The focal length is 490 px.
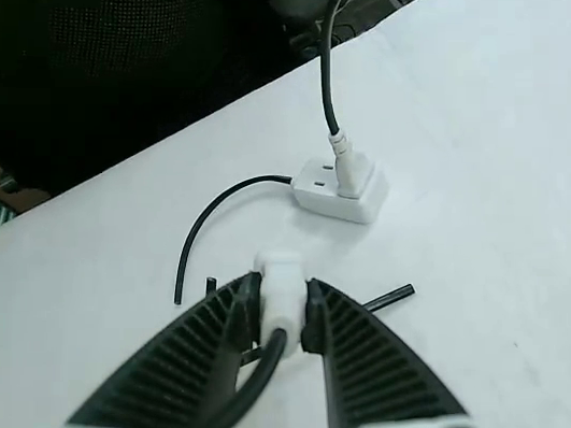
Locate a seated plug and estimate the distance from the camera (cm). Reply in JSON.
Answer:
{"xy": [347, 170], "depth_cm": 24.3}

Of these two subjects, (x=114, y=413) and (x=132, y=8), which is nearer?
(x=114, y=413)

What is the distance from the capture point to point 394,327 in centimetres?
23.1

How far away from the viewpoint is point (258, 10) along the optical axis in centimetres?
53.7

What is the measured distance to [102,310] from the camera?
32.1 cm

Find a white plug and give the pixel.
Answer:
[279,267]

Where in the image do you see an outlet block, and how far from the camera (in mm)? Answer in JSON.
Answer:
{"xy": [337, 199], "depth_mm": 261}

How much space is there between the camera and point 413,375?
0.308ft

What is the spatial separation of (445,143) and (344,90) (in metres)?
0.090

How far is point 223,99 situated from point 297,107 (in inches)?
10.04

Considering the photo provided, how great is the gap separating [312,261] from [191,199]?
0.114 m

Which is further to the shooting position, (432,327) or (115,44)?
(115,44)

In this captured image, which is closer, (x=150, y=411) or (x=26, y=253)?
(x=150, y=411)

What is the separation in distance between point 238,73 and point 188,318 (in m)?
0.502

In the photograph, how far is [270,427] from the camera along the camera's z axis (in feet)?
0.755

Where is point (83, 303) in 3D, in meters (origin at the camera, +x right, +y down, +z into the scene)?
(-0.137, 0.061, 0.332)

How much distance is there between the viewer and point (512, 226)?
232mm

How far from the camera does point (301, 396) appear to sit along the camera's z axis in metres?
0.232

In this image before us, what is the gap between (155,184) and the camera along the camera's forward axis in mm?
370

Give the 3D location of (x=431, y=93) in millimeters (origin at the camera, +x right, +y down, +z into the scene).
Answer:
(89, -74, 299)
